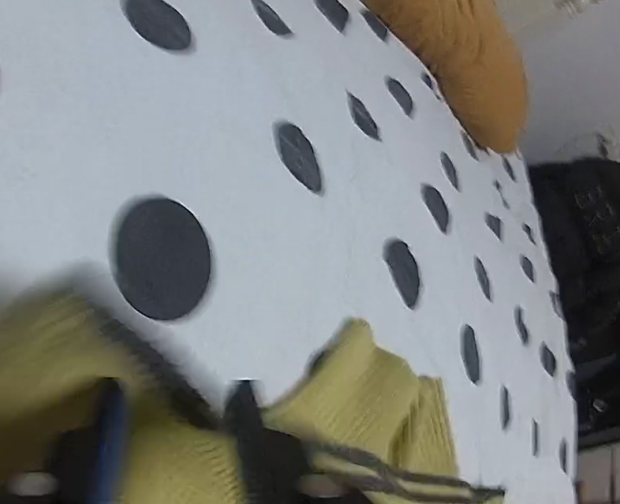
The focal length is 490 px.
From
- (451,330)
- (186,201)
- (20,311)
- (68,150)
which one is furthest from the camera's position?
(451,330)

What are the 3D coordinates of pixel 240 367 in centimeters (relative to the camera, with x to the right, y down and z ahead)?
(-3.0, 5.2, 21.3)

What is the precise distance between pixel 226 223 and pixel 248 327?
2.08 inches

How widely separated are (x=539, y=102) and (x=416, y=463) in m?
1.821

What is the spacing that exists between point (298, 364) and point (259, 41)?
23.8cm

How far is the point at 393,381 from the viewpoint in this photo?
12.09 inches

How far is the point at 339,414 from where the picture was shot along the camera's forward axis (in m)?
0.258

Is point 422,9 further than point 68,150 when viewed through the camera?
Yes

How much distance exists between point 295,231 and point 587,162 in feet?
5.765

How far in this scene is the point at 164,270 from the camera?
0.198 metres

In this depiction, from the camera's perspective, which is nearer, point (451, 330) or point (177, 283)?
point (177, 283)

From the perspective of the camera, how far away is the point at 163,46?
0.253m

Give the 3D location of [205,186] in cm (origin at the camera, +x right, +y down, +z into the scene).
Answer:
(-5.1, -3.3, 23.6)

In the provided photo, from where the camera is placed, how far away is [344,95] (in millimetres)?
426

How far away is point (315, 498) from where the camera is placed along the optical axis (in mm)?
77

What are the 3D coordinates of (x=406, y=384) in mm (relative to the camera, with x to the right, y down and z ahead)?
(68, 86, 316)

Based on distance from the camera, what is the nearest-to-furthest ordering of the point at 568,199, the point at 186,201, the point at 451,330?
1. the point at 186,201
2. the point at 451,330
3. the point at 568,199

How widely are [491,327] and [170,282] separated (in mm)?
441

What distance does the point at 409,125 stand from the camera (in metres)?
0.550

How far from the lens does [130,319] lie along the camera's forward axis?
17.7 cm

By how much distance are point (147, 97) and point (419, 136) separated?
0.399 metres

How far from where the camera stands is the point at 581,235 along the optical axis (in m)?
1.505

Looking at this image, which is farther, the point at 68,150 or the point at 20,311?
the point at 68,150
